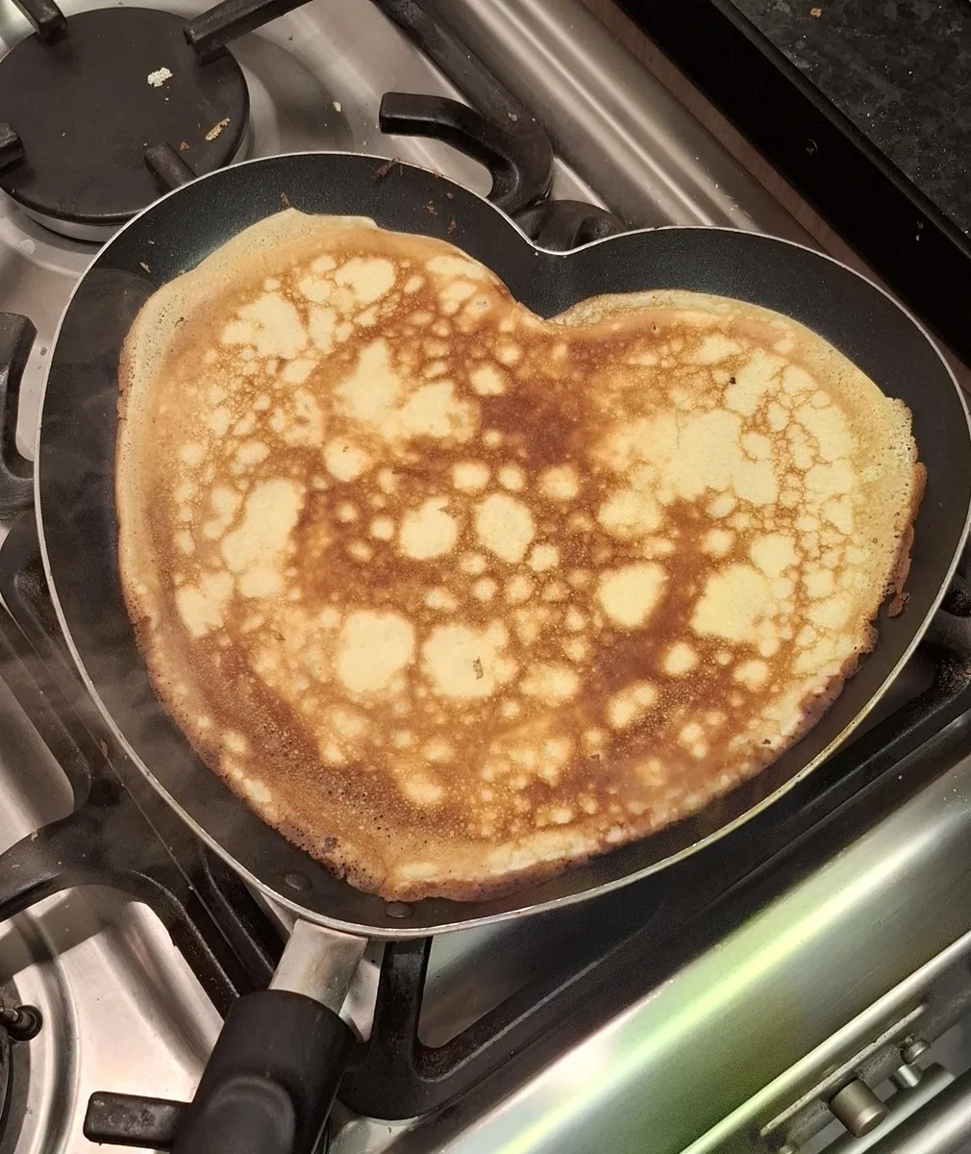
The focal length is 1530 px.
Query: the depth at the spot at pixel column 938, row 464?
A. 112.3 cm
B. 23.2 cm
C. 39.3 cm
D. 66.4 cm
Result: C. 39.3 cm
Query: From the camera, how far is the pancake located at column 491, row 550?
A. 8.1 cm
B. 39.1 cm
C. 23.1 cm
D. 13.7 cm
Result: B. 39.1 cm
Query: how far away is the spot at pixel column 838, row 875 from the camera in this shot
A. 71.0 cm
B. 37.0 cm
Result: B. 37.0 cm
